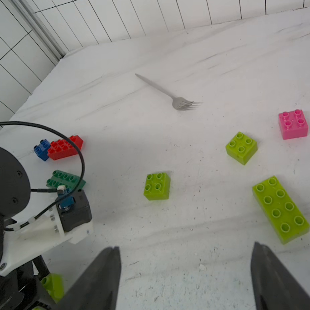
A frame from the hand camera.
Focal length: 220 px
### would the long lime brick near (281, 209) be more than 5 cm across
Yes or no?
No

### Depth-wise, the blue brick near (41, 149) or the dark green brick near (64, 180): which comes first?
The dark green brick

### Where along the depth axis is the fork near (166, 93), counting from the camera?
About 47.3 cm

